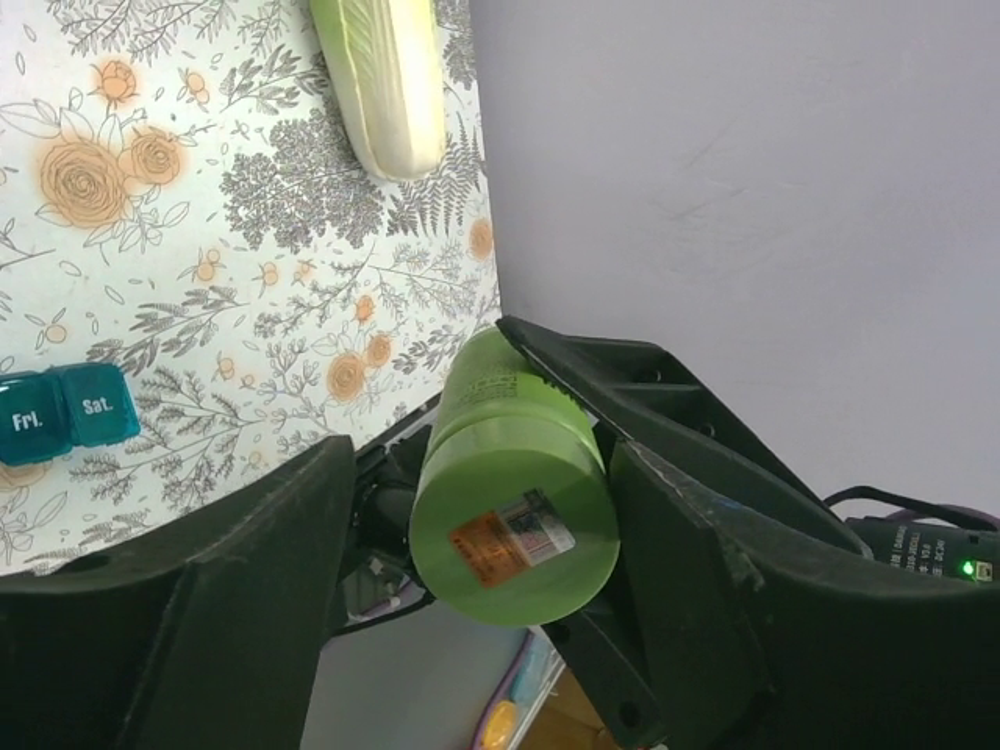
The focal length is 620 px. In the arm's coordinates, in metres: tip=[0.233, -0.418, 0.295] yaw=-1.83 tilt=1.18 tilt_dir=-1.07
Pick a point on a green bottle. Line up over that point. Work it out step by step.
Green bottle: at (516, 546)
Where the gripper would land: (482, 454)
Offset right in the picture ≈ -0.006 m (measured in the arm's xy plane; from this camera angle, the point appears right of the landing spot)
Offset up in the picture ≈ -0.018 m
Picture right, in the arm's axes = (cos(yaw), sin(yaw)) = (cos(-1.83), sin(-1.83)) = (-0.256, -0.967)
Picture up, in the arm's axes = (-sin(yaw), cos(yaw)) = (0.967, -0.256)
Move = offset right * picture right + offset up * picture up = -0.006 * (-0.256, -0.967) + (-0.018) * (0.967, -0.256) = (-0.016, 0.010) m
New position = tip + move = (0.233, -0.418) + (-0.016, 0.010) = (0.217, -0.408) m
Length of the move = sqrt((-0.016)^2 + 0.010^2) = 0.019 m
Lined up already (within 0.02 m)? 0.019 < 0.02, so yes
